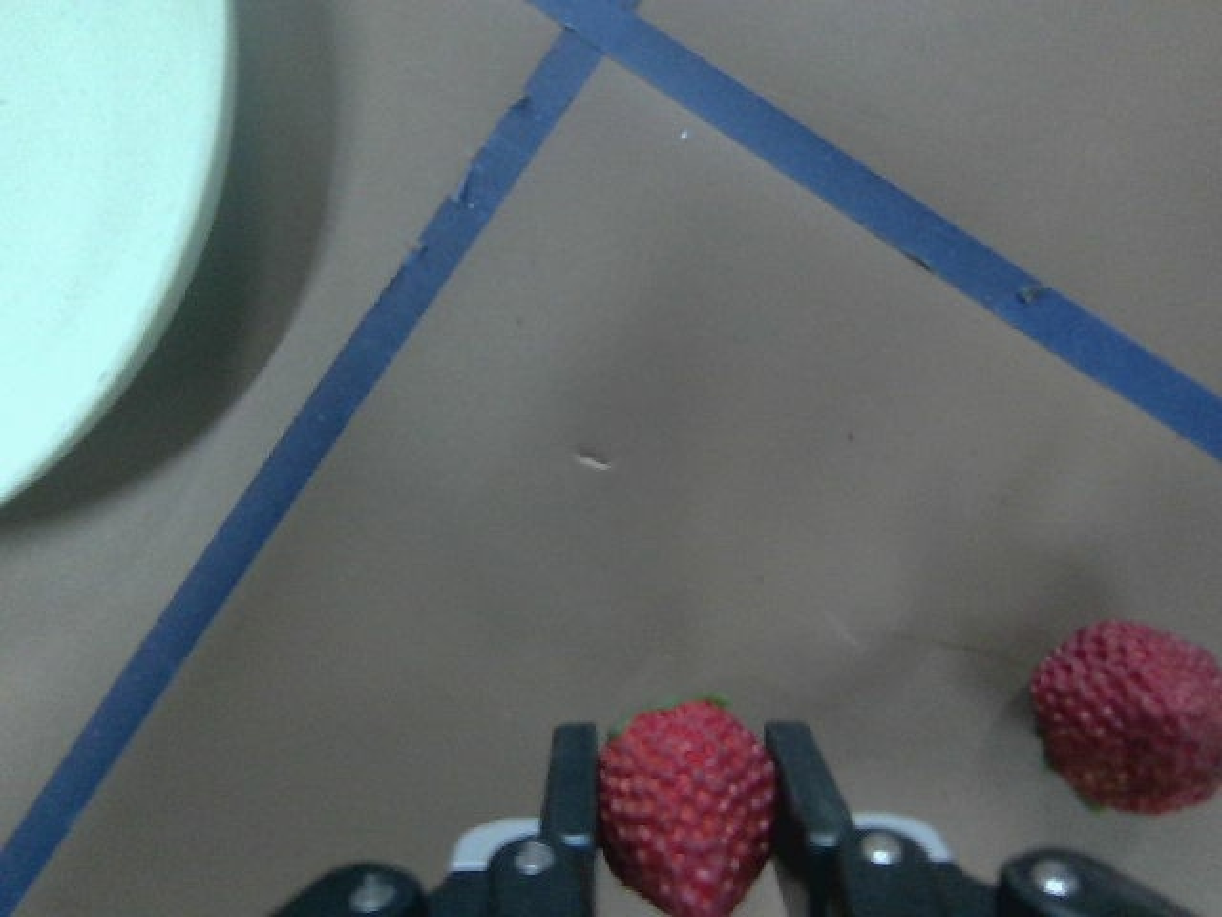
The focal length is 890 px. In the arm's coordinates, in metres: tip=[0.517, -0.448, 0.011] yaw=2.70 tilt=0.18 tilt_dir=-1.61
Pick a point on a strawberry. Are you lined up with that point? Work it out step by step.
Strawberry: pixel (1127, 698)
Spot straight below the gripper: (681, 780)
Error right in the image ~ 0.073 m
Error up in the image ~ 0.017 m
Image right, in the arm's axes = (cos(yaw), sin(yaw)) = (cos(2.70), sin(2.70)) = (-0.904, 0.427)
Image up, in the arm's axes = (-sin(yaw), cos(yaw)) = (-0.427, -0.904)
Move = error right * image right + error up * image up = 0.073 * (-0.904, 0.427) + 0.017 * (-0.427, -0.904) = (-0.073, 0.016) m
Target = tip + move = (0.517, -0.448) + (-0.073, 0.016) = (0.444, -0.432) m
Distance to move = sqrt((-0.073)**2 + 0.016**2) = 0.075 m
Lined up (within 0.02 m)? 0.075 >= 0.02, so no
